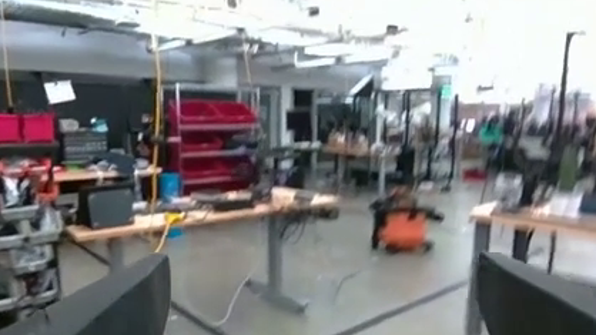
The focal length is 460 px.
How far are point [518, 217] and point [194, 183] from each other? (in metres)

approximately 3.994 metres

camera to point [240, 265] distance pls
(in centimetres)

approximately 410.3 centimetres

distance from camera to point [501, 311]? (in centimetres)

approximately 9.5 centimetres

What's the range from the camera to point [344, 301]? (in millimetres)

approximately 3387 millimetres

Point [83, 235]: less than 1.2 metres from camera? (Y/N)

N

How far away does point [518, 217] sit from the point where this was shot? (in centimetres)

approximately 245.6 centimetres

